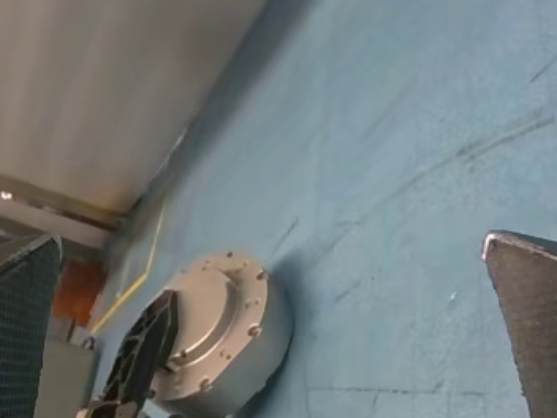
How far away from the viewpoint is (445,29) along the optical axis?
30.1 centimetres

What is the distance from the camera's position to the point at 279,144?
467mm

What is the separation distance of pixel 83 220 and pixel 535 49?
979mm

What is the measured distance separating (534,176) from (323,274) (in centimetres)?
13.2

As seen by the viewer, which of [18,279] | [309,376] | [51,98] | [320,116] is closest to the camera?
[18,279]

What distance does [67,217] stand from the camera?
42.83 inches

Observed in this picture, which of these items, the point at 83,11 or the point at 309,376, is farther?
the point at 83,11

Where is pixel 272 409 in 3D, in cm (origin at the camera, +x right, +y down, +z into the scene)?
(-0.3, 10.1, 32.0)

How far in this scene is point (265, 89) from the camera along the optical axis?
1.853ft

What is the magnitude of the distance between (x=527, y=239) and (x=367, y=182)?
22.0 cm

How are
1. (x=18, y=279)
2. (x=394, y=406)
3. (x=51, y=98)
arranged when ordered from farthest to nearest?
(x=51, y=98) > (x=394, y=406) > (x=18, y=279)

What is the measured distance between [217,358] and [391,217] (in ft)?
0.36

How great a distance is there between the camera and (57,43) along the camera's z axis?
79.3 centimetres

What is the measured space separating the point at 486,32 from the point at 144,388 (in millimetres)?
225

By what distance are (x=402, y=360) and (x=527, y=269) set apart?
0.516 feet

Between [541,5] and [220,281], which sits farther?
[220,281]

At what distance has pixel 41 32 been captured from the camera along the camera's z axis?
0.78 metres

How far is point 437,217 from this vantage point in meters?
0.25

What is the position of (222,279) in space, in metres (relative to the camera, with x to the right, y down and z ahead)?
(-0.031, 0.038, 0.339)

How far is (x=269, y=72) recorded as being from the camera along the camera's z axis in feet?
1.88

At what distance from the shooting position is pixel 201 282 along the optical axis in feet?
1.15

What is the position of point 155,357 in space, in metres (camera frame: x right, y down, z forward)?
(-0.063, 0.076, 0.320)

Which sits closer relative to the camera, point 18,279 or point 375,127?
point 18,279
